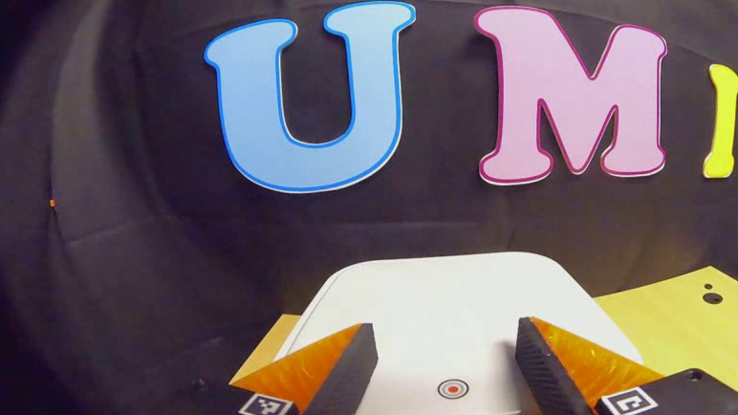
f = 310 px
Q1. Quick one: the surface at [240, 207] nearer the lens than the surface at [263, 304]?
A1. yes

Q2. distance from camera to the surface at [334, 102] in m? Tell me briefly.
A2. 0.413 m.

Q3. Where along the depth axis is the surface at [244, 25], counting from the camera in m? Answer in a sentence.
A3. It's roughly 0.373 m from the lens.

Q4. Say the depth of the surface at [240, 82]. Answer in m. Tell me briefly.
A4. Roughly 0.411 m from the viewpoint.

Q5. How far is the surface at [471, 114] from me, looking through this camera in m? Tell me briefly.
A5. 0.393 m.

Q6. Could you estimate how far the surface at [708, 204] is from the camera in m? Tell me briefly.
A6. Roughly 0.355 m.

